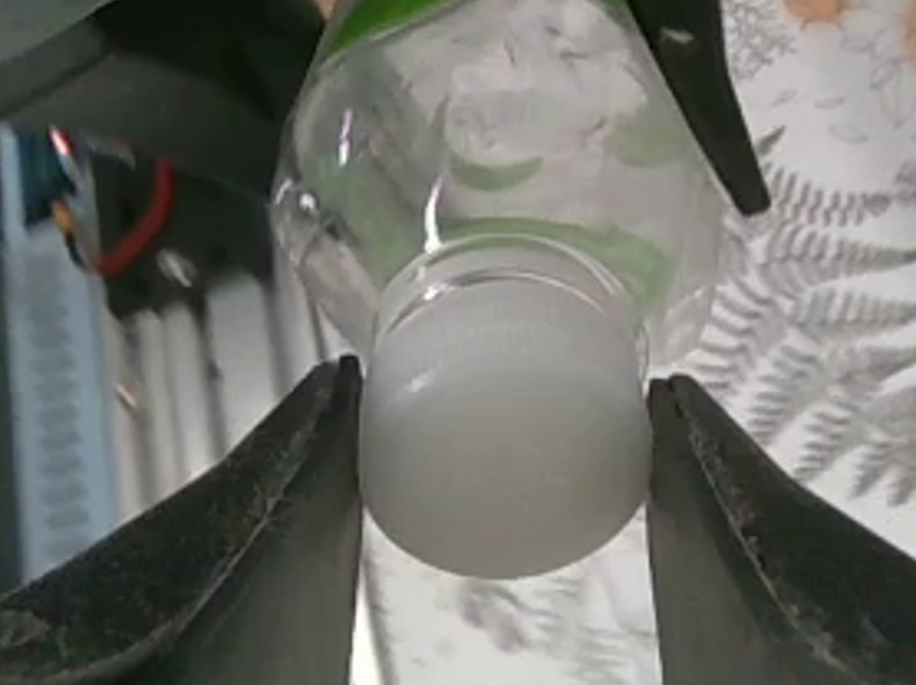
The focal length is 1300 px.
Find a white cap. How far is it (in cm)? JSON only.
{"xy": [509, 426], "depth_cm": 13.3}
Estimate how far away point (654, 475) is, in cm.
13.6
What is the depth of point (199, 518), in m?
0.097
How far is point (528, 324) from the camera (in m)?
0.134
